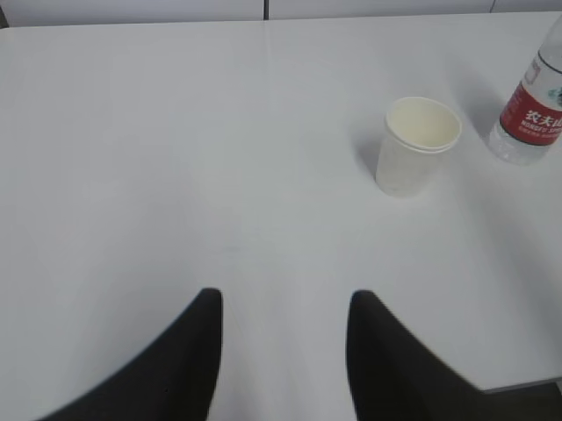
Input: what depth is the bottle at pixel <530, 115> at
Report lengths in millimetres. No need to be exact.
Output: 447 mm.
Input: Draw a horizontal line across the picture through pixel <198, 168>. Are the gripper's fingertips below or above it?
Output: Below.
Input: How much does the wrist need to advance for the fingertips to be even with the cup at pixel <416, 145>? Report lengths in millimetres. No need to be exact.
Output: 283 mm.
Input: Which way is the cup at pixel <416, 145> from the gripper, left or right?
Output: Right.
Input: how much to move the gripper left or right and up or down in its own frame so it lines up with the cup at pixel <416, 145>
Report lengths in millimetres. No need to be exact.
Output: Right: 119 mm / down: 25 mm.
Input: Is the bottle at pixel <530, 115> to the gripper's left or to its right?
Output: Right.
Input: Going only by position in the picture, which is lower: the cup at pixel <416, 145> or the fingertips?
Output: The fingertips.
